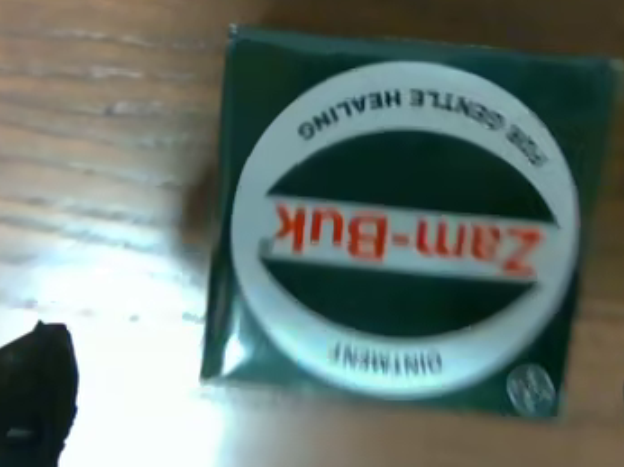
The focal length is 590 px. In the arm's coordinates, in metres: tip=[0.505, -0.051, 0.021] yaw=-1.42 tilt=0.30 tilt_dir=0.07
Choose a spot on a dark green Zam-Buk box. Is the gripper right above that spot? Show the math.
Dark green Zam-Buk box: at (401, 251)
Where the gripper would land: (348, 370)
Error right in the picture: about 0.008 m
Error up in the picture: about 0.021 m
Picture right, in the arm's axes = (cos(yaw), sin(yaw)) = (cos(-1.42), sin(-1.42)) = (0.150, -0.989)
Picture up, in the arm's axes = (-sin(yaw), cos(yaw)) = (0.989, 0.150)
Move = error right * picture right + error up * picture up = 0.008 * (0.150, -0.989) + 0.021 * (0.989, 0.150) = (0.022, -0.005) m
New position = tip + move = (0.505, -0.051) + (0.022, -0.005) = (0.527, -0.056) m
Length of the move = sqrt(0.022^2 + (-0.005)^2) = 0.023 m
Lined up (within 0.02 m)? 0.023 >= 0.02, so no
